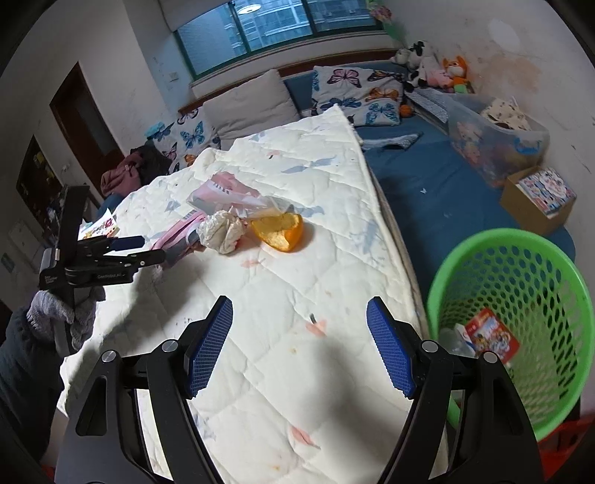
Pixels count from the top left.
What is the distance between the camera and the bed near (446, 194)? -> It's roughly 64.3 centimetres from the lens.
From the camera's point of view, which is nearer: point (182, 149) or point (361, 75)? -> Point (361, 75).
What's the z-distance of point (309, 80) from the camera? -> 126.0 centimetres.
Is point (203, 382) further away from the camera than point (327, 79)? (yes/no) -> no
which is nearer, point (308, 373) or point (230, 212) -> I'd say point (308, 373).
